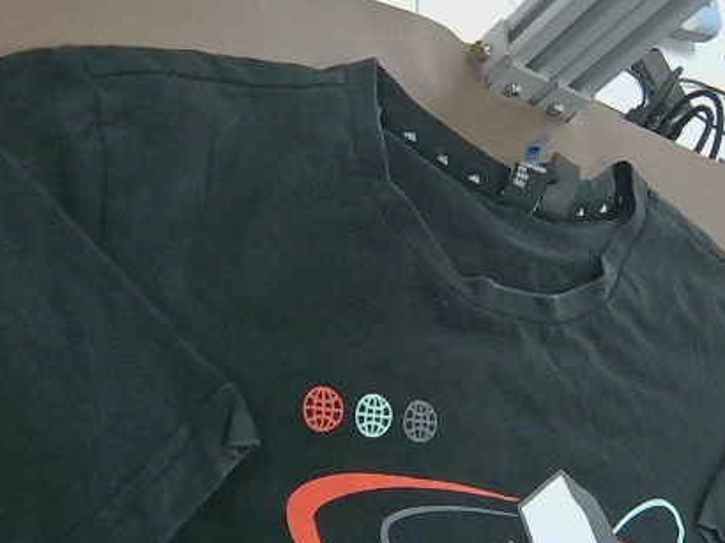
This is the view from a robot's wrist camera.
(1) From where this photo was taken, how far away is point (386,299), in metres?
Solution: Somewhere near 0.359 m.
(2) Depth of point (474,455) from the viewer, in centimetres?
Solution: Roughly 35.1 cm.
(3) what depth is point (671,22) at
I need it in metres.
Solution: Around 0.419 m.
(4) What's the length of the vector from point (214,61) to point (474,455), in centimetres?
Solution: It comes to 20.3 cm.
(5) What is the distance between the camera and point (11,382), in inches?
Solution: Around 10.4 in.
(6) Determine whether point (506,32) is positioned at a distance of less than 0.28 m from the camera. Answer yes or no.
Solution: no
